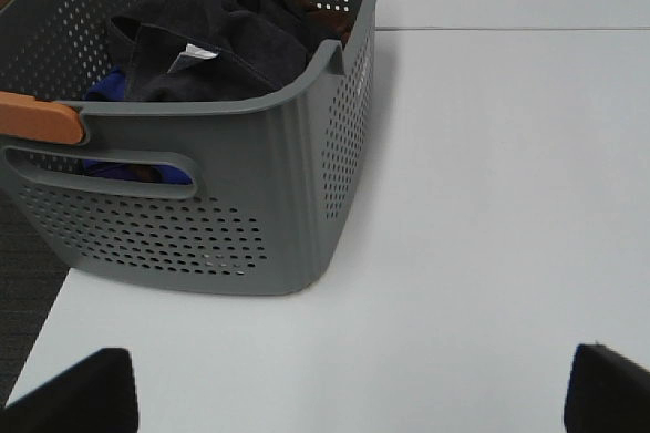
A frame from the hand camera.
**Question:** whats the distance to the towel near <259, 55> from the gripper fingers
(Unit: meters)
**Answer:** approximately 0.433 m

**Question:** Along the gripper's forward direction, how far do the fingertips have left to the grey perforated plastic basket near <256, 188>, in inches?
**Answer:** approximately 8.9 in

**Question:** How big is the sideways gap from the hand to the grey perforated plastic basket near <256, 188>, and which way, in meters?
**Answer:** 0.056 m left

